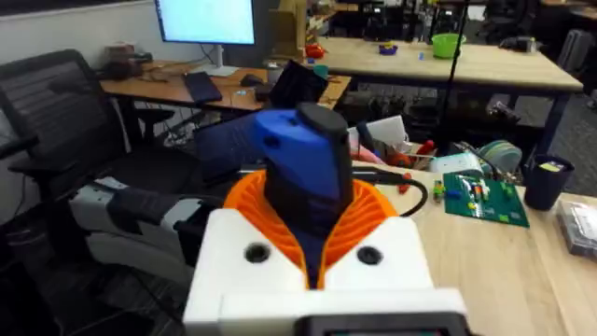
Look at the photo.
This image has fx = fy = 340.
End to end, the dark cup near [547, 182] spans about 4.8 inches.
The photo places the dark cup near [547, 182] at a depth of 27.7 inches.
